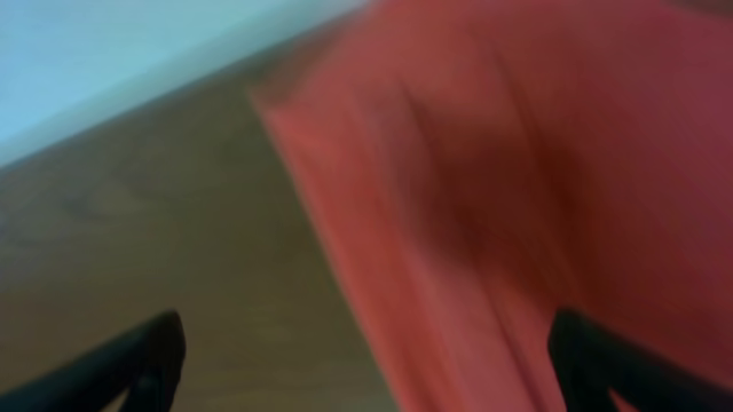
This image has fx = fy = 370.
the shirt at (517, 206) z distance from camera: 20.3 centimeters.
deeper of the point at (182, 79) and the point at (340, 131): The point at (182, 79).
the point at (283, 58) z-depth: 30.0 centimeters.
range to the point at (312, 213): 25.2 centimeters.
